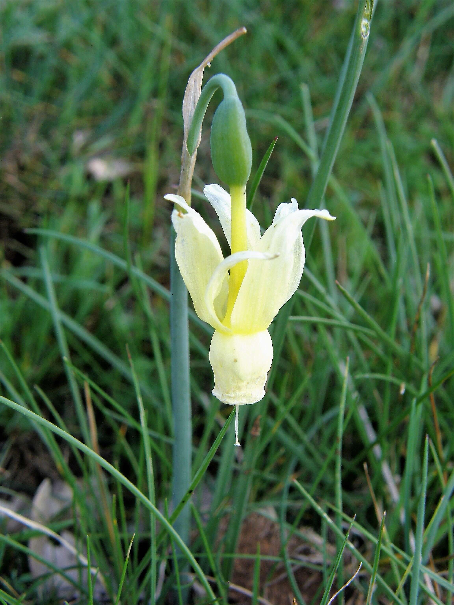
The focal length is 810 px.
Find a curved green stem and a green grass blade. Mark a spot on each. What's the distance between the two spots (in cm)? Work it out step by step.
Curved green stem: pixel (204, 106), depth: about 9.9 cm
Green grass blade: pixel (339, 477), depth: about 12.6 cm
Offset across the image: about 5.5 cm
Depth offset = 12.6 - 9.9 = 2.7 cm
Distance = sqrt(offset across the image^2 + depth offset^2) = sqrt(5.5^2 + 2.7^2) = 6.1 cm
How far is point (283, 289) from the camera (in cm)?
9.9
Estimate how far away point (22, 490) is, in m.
0.16
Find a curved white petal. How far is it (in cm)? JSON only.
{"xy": [197, 256], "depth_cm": 10.0}
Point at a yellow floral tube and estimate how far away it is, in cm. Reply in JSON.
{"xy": [254, 290], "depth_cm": 9.8}
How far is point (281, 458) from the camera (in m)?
0.17
